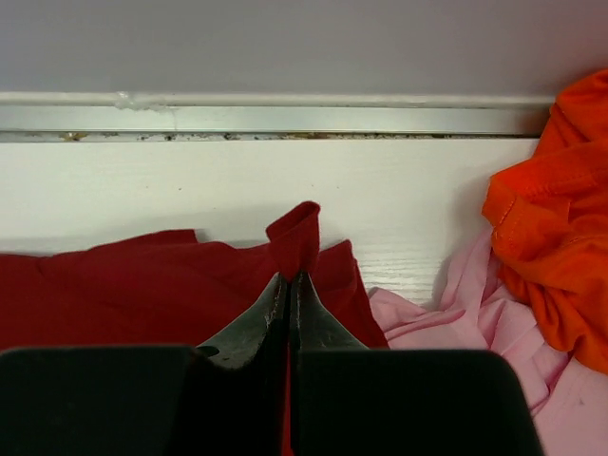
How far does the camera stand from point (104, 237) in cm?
27.1

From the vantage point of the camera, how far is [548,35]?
8.24 inches

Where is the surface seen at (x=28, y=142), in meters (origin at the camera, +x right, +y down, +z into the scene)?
(-0.212, -0.068, 0.283)

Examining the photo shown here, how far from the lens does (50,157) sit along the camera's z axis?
277 millimetres

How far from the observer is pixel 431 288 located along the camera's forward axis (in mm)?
268

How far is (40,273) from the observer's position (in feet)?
0.83

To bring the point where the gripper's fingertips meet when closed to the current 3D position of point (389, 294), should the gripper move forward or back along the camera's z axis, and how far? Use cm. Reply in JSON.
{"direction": "forward", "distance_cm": 11.1}

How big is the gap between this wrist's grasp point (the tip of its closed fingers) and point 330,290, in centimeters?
9.8

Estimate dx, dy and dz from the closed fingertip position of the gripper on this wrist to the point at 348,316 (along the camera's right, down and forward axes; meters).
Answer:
(0.032, 0.035, 0.088)

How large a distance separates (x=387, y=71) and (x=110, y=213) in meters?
0.22

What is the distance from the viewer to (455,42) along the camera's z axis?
0.22 meters

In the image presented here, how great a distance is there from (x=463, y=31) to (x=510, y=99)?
4.42 inches

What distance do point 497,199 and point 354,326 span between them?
0.12 m

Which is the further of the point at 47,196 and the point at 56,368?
the point at 47,196

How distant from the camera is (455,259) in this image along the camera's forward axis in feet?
0.87

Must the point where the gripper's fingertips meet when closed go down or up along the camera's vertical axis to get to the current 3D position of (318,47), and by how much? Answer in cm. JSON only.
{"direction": "up", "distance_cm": 12.9}

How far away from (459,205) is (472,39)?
4.44 inches

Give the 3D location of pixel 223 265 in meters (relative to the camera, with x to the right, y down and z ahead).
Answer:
(-0.053, 0.022, 0.242)

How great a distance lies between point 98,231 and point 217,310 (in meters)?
0.12

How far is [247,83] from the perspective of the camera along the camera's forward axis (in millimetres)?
270

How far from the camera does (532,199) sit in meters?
0.26

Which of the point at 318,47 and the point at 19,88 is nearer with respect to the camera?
the point at 318,47

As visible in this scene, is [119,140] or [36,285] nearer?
[36,285]

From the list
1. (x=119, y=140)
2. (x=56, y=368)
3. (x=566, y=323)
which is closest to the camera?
(x=56, y=368)

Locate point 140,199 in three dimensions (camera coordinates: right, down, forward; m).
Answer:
(-0.122, -0.023, 0.275)

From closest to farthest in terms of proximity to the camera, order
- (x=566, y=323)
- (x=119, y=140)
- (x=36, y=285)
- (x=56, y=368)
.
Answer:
(x=56, y=368), (x=566, y=323), (x=36, y=285), (x=119, y=140)

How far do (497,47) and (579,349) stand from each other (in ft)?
0.61
